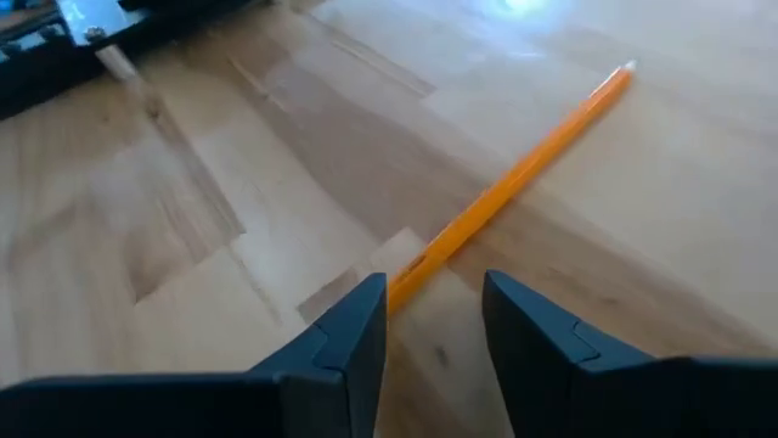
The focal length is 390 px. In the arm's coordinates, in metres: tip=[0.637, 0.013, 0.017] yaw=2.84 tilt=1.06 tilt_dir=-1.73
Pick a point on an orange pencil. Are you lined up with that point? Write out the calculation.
Orange pencil: pixel (517, 183)
Going straight down, the gripper lands at: (436, 299)
Offset right in the image ≈ 0.030 m
Offset up in the image ≈ 0.039 m
Image right, in the arm's axes = (cos(yaw), sin(yaw)) = (cos(2.84), sin(2.84)) = (-0.955, 0.297)
Image up, in the arm's axes = (-sin(yaw), cos(yaw)) = (-0.297, -0.955)
Move = offset right × image right + offset up × image up = 0.030 × (-0.955, 0.297) + 0.039 × (-0.297, -0.955) = (-0.040, -0.028) m
Goal = tip + move = (0.637, 0.013) + (-0.040, -0.028) = (0.597, -0.015) m
Distance to move = √((-0.040)² + (-0.028)²) = 0.049 m
Lined up (within 0.02 m)? 0.049 ≥ 0.02, so no
